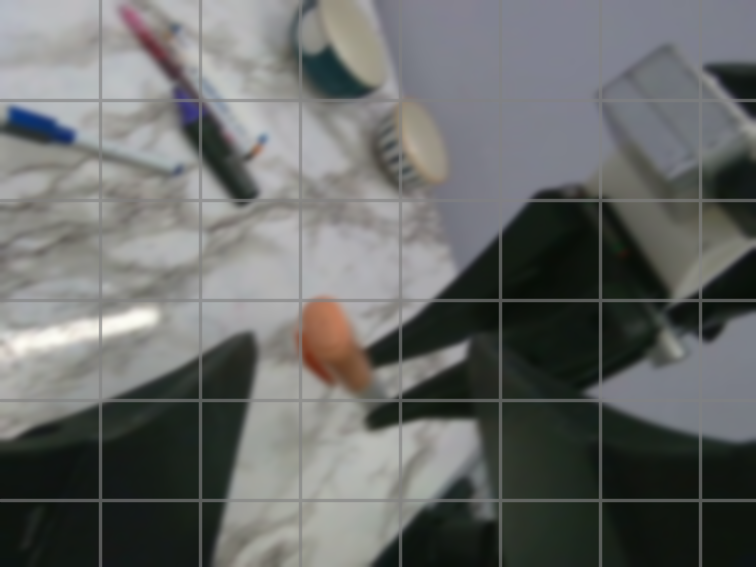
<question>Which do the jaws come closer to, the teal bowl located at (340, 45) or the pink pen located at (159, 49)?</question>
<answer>The pink pen</answer>
